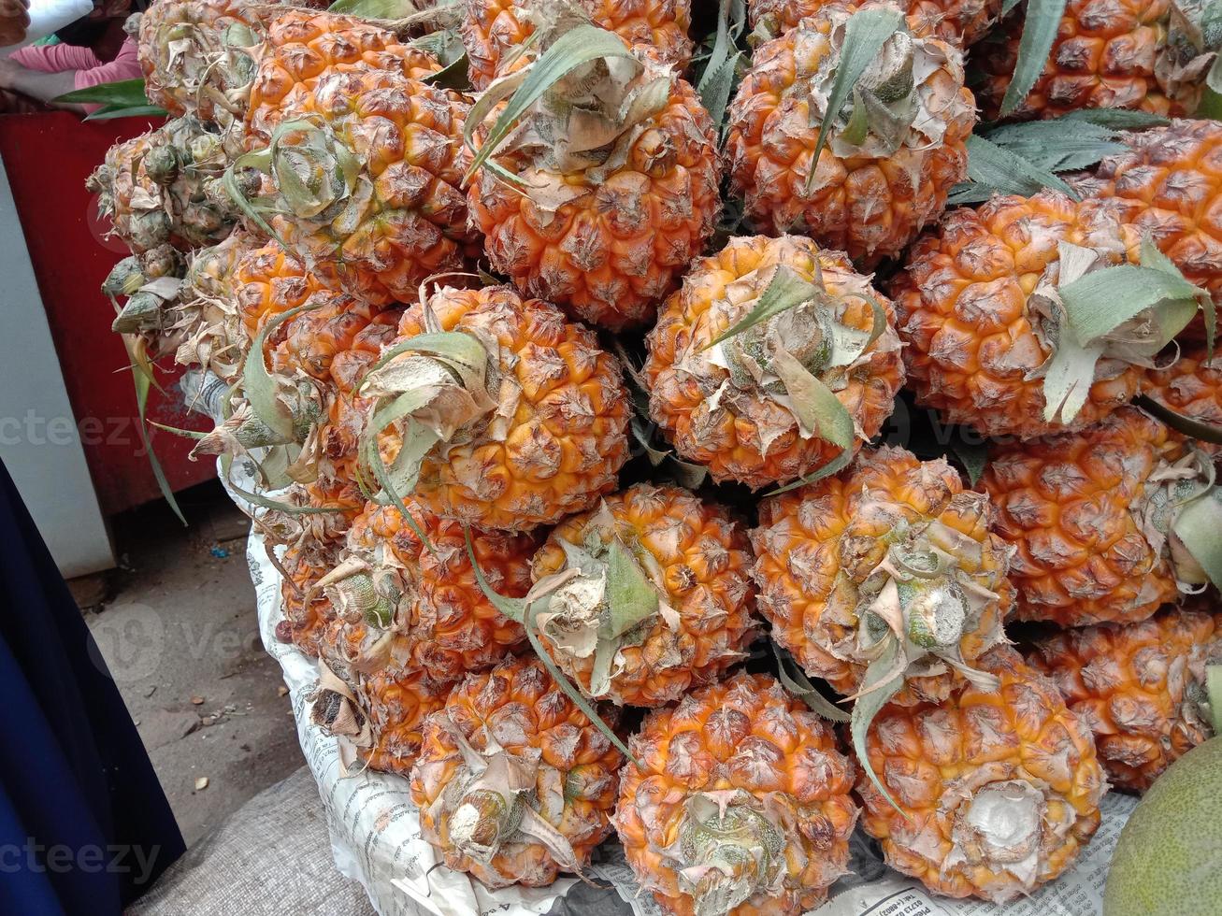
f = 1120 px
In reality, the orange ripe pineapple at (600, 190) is twelve centimetres wide.
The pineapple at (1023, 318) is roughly eleven centimetres across.
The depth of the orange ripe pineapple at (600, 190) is forty-nine centimetres.
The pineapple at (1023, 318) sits fifty-one centimetres from the camera.
